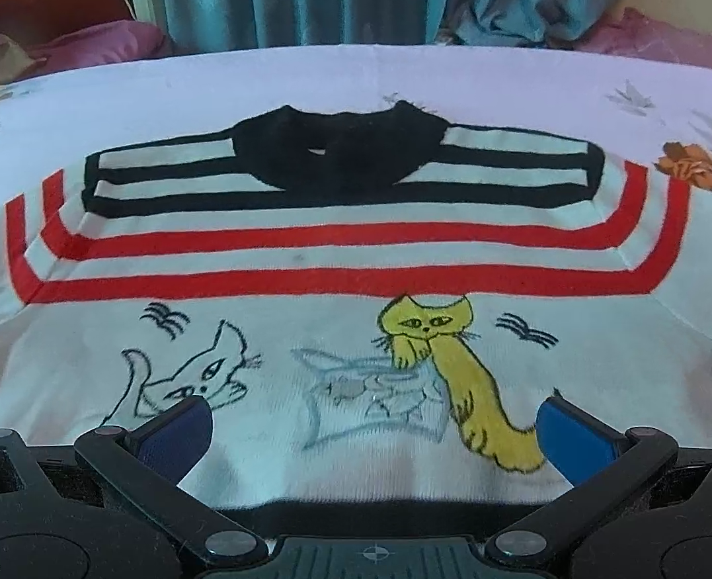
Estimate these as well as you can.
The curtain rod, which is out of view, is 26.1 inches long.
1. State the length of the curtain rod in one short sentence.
The curtain rod is 26.1 inches long.
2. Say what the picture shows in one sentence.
A white knit sweater with black and red stripes and cat designs lies on a pale floral cloth in front of a two-fingered gripper.
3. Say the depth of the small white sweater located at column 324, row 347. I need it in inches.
9.4 inches.
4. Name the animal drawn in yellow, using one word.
Cat
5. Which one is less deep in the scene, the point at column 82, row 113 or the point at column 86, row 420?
The point at column 86, row 420.
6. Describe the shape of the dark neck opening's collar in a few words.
A curved, rounded band
